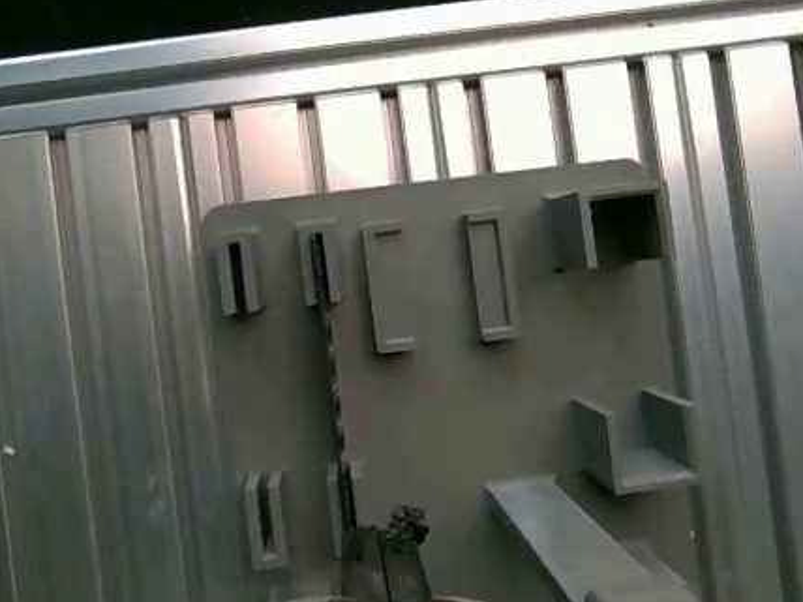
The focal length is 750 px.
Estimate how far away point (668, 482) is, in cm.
30.4
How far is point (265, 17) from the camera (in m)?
1.187
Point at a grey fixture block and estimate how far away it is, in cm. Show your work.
Location: (657, 464)
Endpoints: (579, 449), (691, 434)
Apparent size = √((691 − 579)² + (449 − 434)²) = 113 px
Physical size ≈ 4.7 cm
Distance = focal length × physical size / apparent size = 750 × 4.7 / 113 = 31.2 cm
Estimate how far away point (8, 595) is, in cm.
34.5
